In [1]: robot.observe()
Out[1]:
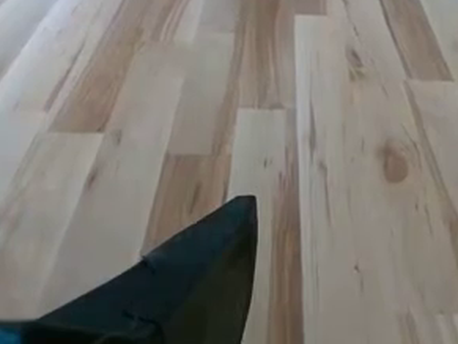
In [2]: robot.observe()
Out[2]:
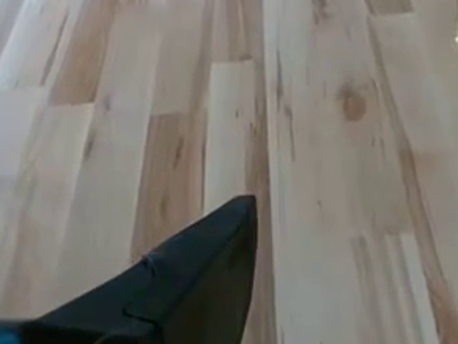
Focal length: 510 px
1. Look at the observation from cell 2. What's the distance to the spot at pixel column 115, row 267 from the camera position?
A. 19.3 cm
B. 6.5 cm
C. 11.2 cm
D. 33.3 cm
D. 33.3 cm
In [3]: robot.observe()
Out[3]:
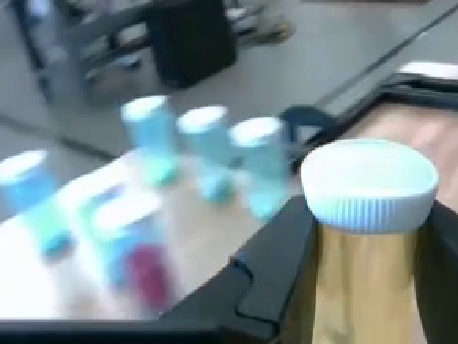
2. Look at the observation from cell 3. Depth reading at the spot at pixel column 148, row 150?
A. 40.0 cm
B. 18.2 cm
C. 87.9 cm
A. 40.0 cm
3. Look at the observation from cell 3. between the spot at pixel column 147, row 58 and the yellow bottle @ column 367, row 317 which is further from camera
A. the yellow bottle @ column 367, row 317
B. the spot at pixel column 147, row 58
B. the spot at pixel column 147, row 58
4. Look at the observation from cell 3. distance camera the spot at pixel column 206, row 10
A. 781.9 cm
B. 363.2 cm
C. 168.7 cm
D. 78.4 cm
B. 363.2 cm
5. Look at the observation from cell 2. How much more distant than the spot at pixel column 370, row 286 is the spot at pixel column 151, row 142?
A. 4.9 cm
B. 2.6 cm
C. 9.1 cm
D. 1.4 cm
C. 9.1 cm
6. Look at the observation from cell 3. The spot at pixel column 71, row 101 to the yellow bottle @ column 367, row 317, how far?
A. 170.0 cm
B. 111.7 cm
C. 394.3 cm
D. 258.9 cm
C. 394.3 cm
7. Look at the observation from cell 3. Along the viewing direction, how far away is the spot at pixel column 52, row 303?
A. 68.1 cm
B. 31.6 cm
B. 31.6 cm
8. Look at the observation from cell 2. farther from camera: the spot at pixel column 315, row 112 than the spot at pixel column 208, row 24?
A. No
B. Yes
A. No
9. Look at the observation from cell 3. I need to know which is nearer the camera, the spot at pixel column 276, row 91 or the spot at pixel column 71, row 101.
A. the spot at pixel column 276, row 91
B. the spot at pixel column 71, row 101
A. the spot at pixel column 276, row 91
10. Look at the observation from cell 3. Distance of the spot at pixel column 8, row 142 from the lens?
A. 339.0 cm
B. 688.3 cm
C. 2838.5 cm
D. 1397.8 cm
A. 339.0 cm
